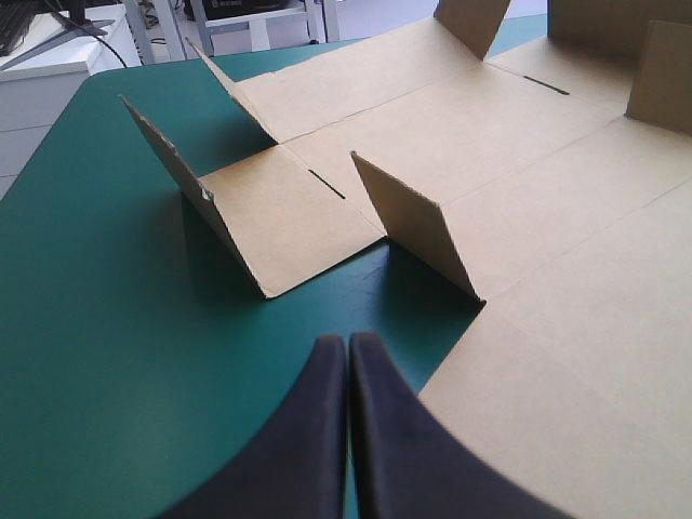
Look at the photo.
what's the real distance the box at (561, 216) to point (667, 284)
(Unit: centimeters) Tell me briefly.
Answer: approx 8.6 centimeters
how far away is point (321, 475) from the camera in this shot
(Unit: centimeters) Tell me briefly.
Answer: Looks like 6.7 centimeters.
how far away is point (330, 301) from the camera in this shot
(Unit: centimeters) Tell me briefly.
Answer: 36.2 centimeters, roughly.
